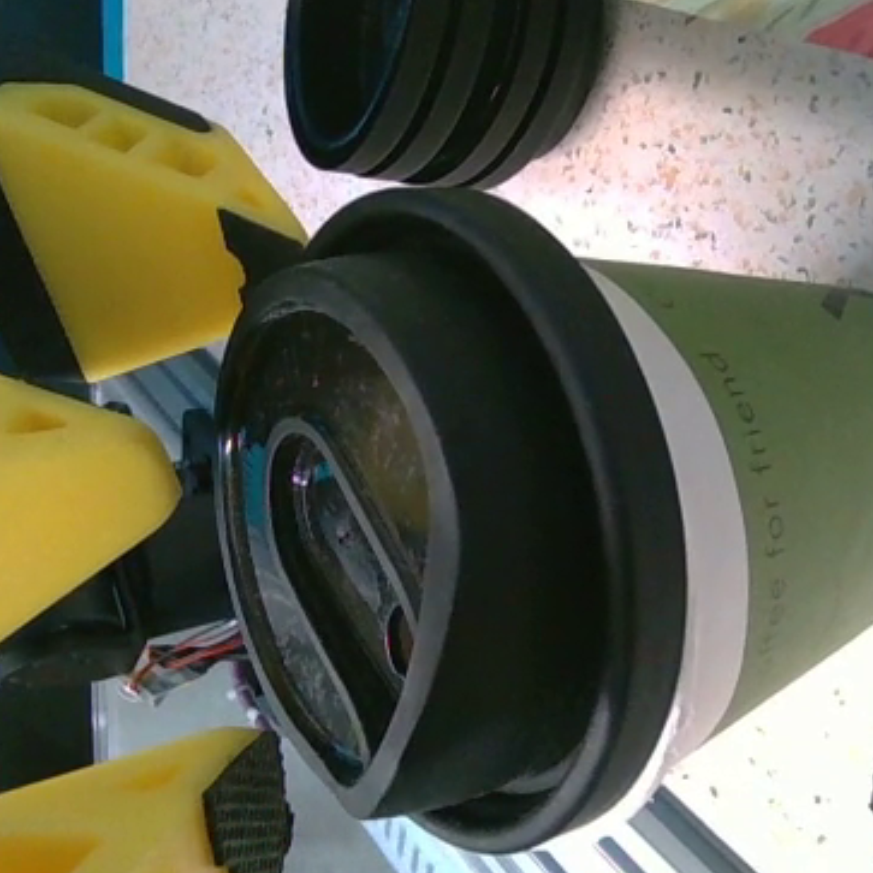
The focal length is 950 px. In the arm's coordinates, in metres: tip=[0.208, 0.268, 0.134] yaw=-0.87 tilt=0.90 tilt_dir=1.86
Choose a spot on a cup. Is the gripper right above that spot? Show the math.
Cup: at (556, 508)
Going straight down, the gripper lands at: (653, 739)
Error right in the image ≈ -0.008 m
Error up in the image ≈ 0.025 m
Image right, in the arm's axes = (cos(yaw), sin(yaw)) = (cos(-0.87), sin(-0.87)) = (0.645, -0.764)
Image up, in the arm's axes = (-sin(yaw), cos(yaw)) = (0.764, 0.645)
Move = error right × image right + error up × image up = -0.008 × (0.645, -0.764) + 0.025 × (0.764, 0.645) = (0.014, 0.022) m
Target = tip + move = (0.208, 0.268) + (0.014, 0.022) = (0.222, 0.290) m
Length of the move = √(0.014² + 0.022²) = 0.026 m
Lined up (within 0.02 m)? 0.026 ≥ 0.02, so no
